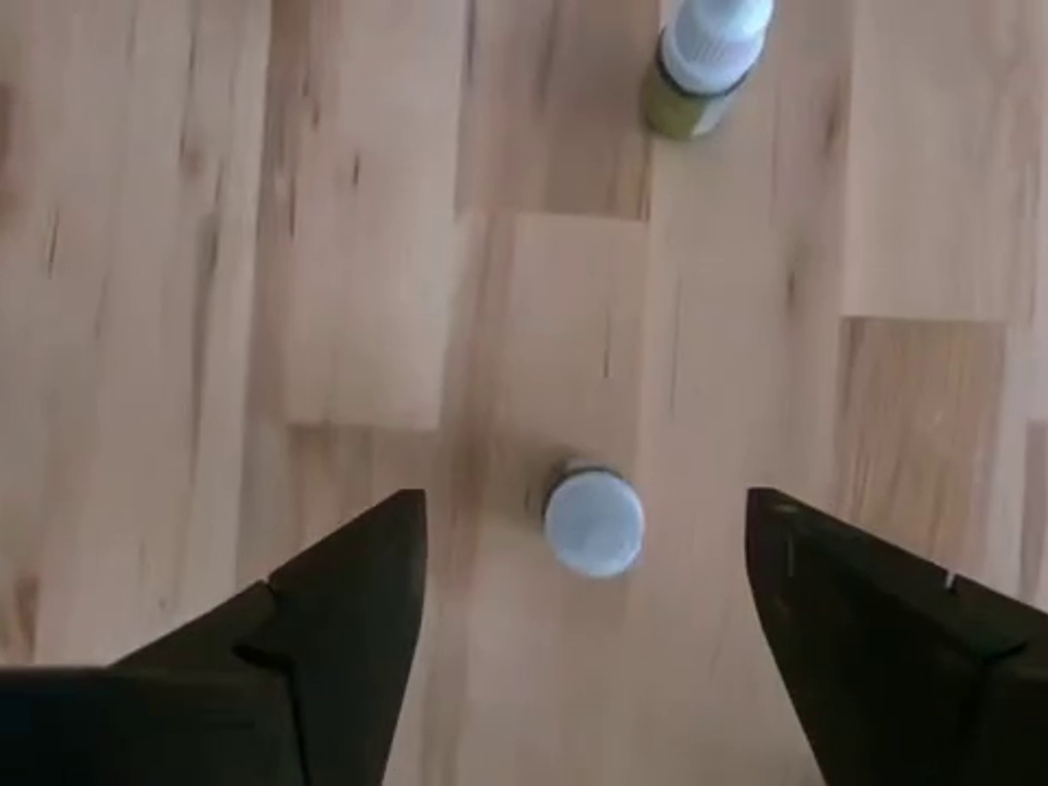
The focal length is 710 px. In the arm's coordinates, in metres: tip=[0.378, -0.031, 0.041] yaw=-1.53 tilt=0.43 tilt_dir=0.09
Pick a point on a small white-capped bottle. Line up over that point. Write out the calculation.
Small white-capped bottle: at (594, 520)
Where the gripper would land: (581, 507)
Gap right in the image ≈ 0.002 m
Gap up in the image ≈ -0.002 m
Image right, in the arm's axes = (cos(yaw), sin(yaw)) = (cos(-1.53), sin(-1.53)) = (0.041, -0.999)
Image up, in the arm's axes = (-sin(yaw), cos(yaw)) = (0.999, 0.041)
Move = gap right × image right + gap up × image up = 0.002 × (0.041, -0.999) + (-0.002) × (0.999, 0.041) = (-0.002, -0.002) m
New position = tip + move = (0.378, -0.031) + (-0.002, -0.002) = (0.376, -0.033) m
Length of the move = √((-0.002)² + (-0.002)²) = 0.003 m
Already lined up (within 0.02 m)? 0.003 < 0.02, so yes
